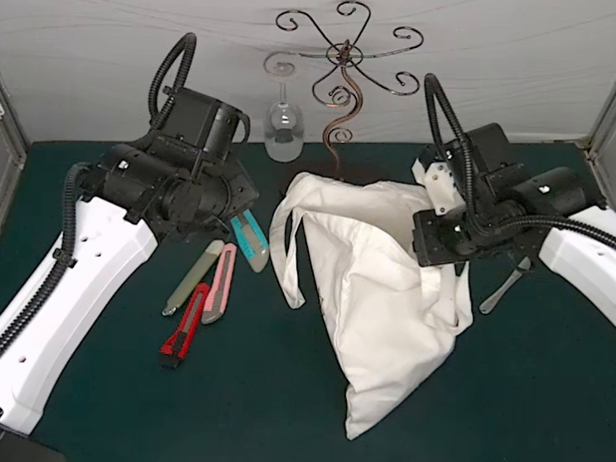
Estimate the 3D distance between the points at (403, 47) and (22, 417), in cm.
73.0
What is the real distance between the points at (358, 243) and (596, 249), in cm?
30.1
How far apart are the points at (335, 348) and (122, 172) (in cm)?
41.5
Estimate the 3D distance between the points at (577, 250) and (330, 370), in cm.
38.8
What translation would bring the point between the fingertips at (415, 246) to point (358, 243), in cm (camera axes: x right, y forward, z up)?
-8.4, -6.2, 0.8
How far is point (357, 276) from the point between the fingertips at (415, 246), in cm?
11.0
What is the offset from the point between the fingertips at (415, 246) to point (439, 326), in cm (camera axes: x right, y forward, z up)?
3.0, -1.3, -10.7
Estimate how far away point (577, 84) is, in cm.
116.8
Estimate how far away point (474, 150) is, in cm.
62.4
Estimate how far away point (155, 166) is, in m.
0.519
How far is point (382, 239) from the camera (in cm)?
76.6
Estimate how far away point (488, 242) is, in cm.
64.7
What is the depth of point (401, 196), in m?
0.842
